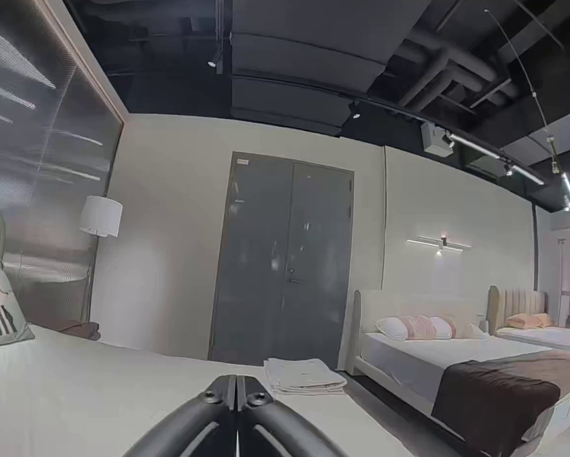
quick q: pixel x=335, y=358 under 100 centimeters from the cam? no
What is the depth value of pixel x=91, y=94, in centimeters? 204 centimeters
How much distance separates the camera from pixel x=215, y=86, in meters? 3.19 meters
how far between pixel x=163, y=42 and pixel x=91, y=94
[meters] 1.40 meters
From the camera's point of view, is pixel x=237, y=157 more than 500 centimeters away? no
